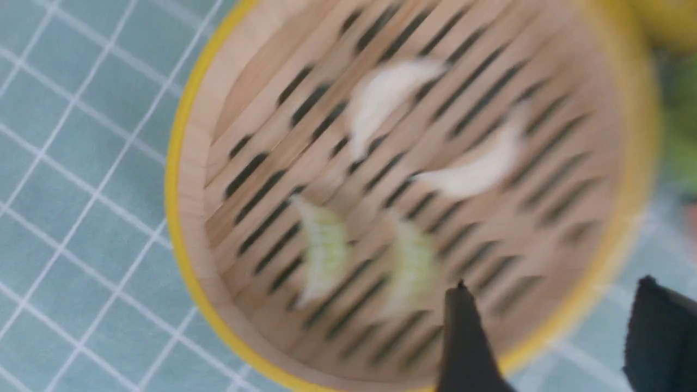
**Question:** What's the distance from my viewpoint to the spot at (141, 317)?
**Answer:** 30 cm

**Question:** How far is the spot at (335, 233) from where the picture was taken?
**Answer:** 26 cm

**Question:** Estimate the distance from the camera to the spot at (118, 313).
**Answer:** 30 cm

